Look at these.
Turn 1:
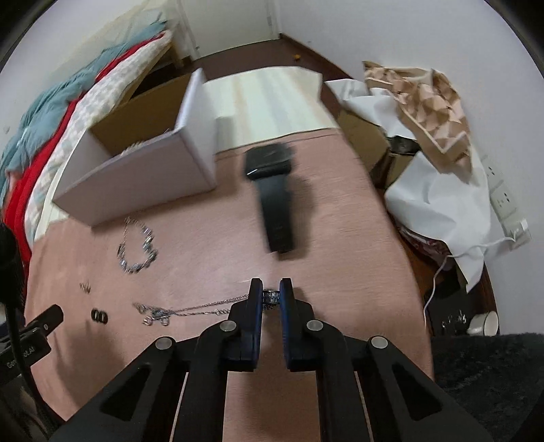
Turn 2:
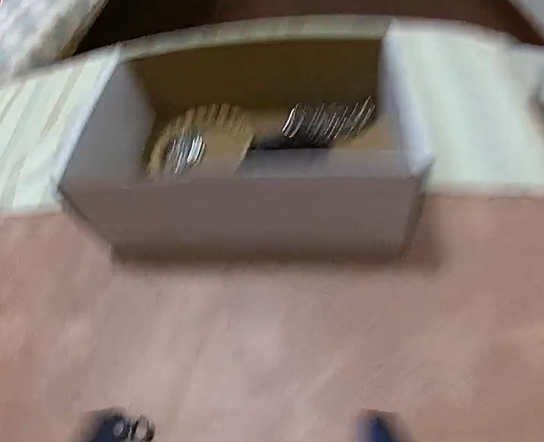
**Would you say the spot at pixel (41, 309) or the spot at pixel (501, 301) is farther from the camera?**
spot at pixel (41, 309)

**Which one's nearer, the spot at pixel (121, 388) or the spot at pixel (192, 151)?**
spot at pixel (121, 388)

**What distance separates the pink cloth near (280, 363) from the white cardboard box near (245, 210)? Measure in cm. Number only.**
7.5

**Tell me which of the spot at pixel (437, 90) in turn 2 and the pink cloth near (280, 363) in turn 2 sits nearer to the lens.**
pink cloth near (280, 363) in turn 2

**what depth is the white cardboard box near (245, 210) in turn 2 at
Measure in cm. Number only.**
20.2

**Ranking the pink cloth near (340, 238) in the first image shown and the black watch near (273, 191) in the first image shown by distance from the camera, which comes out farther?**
pink cloth

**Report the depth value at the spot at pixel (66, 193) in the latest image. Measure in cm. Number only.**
19.8

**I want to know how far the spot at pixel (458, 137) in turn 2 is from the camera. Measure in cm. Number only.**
26.8

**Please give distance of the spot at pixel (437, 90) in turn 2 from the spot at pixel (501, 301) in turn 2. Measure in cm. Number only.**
17.0

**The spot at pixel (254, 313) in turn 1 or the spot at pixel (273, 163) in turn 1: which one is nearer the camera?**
spot at pixel (254, 313) in turn 1

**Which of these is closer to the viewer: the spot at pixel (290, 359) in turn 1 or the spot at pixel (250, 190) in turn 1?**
spot at pixel (290, 359) in turn 1

